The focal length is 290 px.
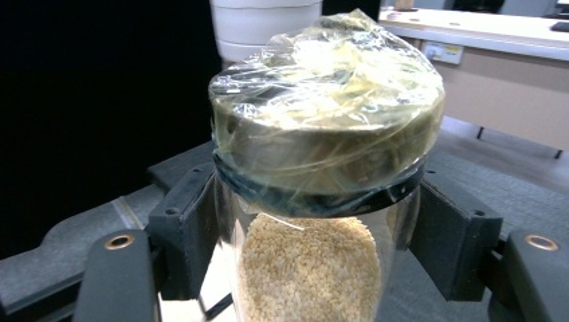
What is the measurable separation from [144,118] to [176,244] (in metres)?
1.206

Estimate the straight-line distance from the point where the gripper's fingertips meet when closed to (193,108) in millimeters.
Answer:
1249

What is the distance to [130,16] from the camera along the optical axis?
3.119ft

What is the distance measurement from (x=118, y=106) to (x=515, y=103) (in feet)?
5.389

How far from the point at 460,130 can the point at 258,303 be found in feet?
7.736

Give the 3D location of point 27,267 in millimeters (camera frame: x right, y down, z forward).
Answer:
(-991, 412, 1120)

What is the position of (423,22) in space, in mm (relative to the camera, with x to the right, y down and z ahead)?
(712, -711, 1482)

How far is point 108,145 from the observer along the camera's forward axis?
1094 mm

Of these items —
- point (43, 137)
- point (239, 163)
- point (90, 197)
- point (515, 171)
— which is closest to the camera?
point (239, 163)

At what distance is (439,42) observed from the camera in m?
1.380

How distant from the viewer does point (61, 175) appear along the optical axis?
1032 millimetres

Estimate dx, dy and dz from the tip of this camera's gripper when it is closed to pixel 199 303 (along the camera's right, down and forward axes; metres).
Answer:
(-0.118, 0.178, 0.263)

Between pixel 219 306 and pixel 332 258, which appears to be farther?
pixel 219 306

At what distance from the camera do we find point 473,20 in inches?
58.65

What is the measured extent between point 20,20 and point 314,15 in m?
1.015

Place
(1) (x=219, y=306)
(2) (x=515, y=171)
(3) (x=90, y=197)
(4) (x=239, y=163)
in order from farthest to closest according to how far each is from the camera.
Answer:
(2) (x=515, y=171), (3) (x=90, y=197), (1) (x=219, y=306), (4) (x=239, y=163)

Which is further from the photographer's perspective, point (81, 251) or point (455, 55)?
point (455, 55)

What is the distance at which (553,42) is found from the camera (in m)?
1.122

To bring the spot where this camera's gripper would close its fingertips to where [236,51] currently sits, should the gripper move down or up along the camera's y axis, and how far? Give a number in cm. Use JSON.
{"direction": "up", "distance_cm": 6.2}

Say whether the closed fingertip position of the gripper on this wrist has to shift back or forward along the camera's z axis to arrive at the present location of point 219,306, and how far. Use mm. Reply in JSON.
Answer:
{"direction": "forward", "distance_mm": 258}

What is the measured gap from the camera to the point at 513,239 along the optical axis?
63mm

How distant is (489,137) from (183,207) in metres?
2.385

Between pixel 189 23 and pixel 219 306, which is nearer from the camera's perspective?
pixel 219 306

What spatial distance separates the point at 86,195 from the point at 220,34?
125.4cm

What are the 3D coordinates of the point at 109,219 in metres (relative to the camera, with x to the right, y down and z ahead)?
(-0.813, 0.272, 1.349)

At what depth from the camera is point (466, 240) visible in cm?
6.9

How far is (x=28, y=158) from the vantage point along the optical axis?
0.945 metres
